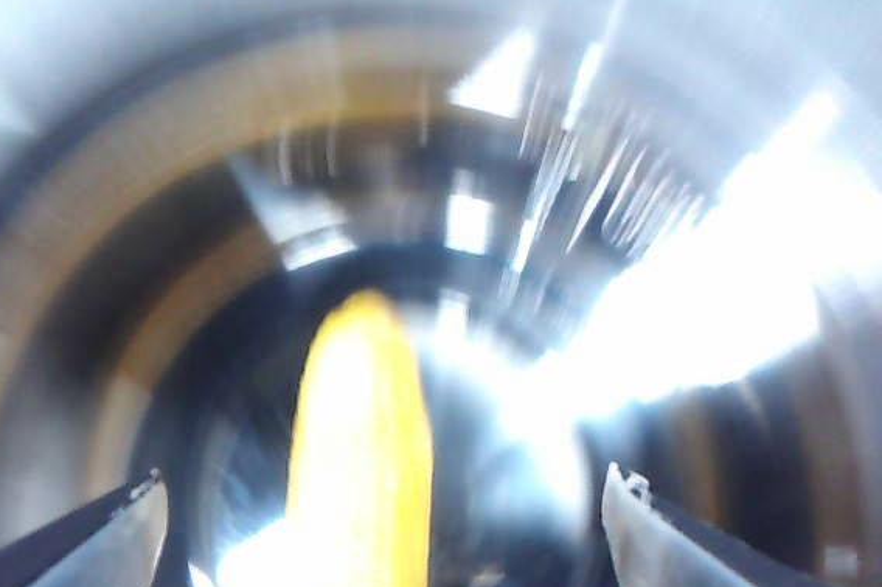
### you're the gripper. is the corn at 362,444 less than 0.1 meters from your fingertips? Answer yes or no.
yes

